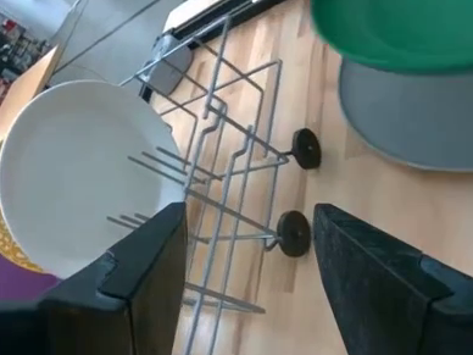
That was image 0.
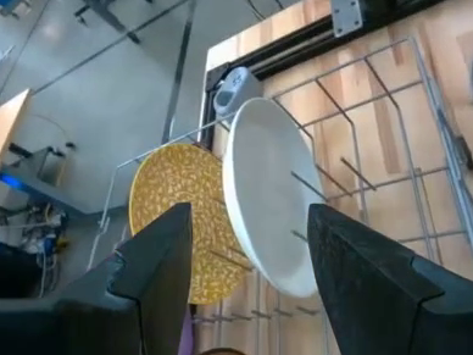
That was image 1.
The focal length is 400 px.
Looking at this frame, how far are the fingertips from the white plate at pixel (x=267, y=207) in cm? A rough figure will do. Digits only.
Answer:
33
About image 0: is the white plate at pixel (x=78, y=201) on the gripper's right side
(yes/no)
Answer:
no
